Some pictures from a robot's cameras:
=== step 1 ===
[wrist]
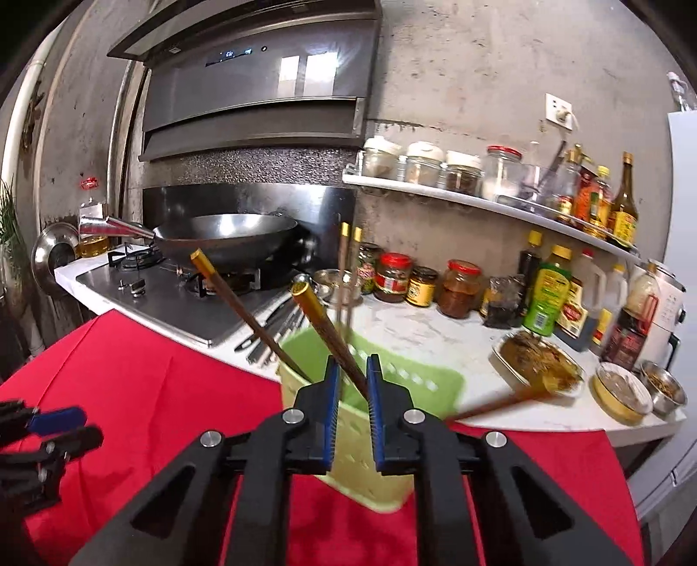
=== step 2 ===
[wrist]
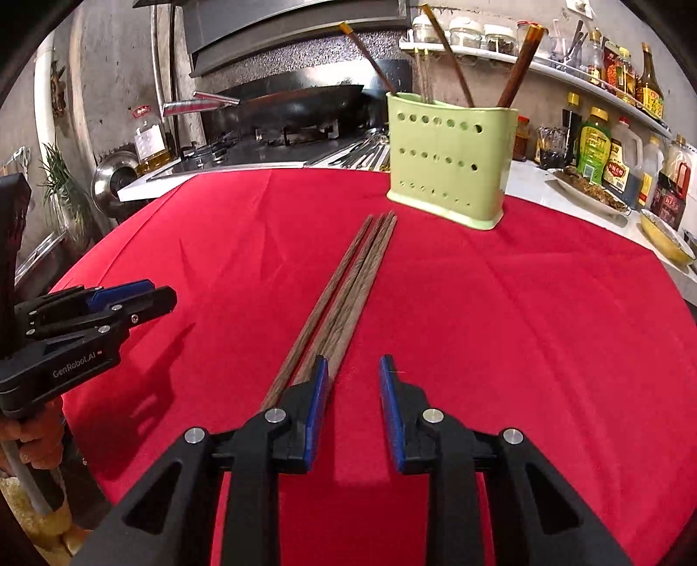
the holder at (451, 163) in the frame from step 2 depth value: 0.237m
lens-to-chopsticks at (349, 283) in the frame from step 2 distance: 0.199m
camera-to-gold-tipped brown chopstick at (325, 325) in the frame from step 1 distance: 0.099m
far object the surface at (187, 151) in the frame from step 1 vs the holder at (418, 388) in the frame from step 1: The surface at (187, 151) in the frame from step 1
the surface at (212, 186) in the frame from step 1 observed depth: 0.739m
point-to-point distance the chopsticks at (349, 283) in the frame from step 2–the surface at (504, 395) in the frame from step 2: 0.132m
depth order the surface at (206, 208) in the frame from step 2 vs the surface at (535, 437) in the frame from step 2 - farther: The surface at (206, 208) in the frame from step 2
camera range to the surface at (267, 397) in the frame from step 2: 0.135m
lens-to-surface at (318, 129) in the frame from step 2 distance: 0.587m
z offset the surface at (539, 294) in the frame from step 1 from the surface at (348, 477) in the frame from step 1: 0.367m
